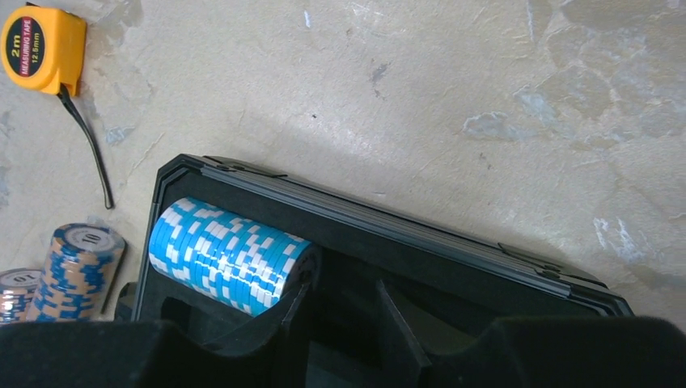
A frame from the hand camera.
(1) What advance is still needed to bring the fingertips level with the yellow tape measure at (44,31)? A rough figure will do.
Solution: The yellow tape measure at (44,31): 16 centimeters.
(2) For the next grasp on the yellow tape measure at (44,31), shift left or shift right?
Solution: Left, that's it.
